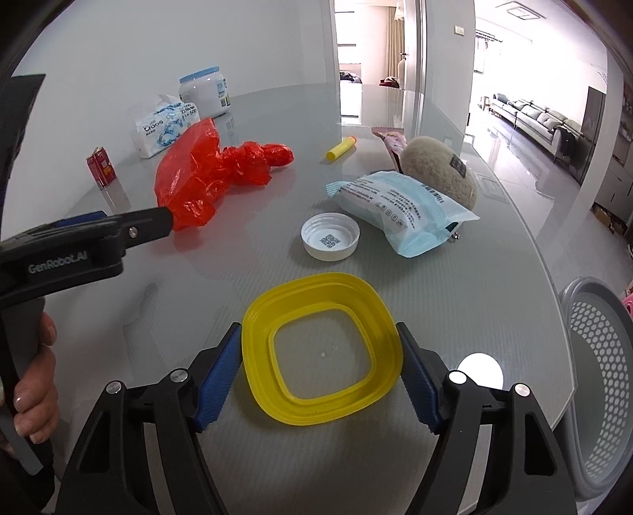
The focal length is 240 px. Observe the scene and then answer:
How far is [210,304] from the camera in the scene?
15.2 centimetres

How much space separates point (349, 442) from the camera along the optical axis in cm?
9.4

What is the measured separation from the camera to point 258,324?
0.408ft

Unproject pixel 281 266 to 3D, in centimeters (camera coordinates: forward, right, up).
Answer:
(16.9, -2.5, 0.3)

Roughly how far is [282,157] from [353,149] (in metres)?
0.105

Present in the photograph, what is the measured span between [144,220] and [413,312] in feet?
0.532

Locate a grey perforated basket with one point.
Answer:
(597, 356)

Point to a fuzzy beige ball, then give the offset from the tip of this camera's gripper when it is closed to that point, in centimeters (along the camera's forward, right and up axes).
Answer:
(439,170), offset (2.3, 8.9, 11.0)

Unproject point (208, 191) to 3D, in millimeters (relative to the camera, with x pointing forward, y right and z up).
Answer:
(193, -97, 70)

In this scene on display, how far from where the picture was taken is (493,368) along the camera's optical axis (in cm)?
10.7

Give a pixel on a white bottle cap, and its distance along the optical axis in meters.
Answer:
[330,241], 0.177 meters

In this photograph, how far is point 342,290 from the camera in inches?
5.21

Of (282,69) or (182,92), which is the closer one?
(182,92)

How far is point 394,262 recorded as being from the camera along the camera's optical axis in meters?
0.163

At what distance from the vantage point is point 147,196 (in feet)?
0.907

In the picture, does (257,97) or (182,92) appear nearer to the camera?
(182,92)

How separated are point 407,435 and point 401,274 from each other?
0.101 m

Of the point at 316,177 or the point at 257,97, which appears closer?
the point at 316,177

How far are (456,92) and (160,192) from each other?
236.9 centimetres

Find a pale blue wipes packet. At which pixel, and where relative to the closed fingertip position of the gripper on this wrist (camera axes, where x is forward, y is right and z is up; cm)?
[400,211], offset (1.3, 5.0, 7.3)

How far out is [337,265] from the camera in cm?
16.6
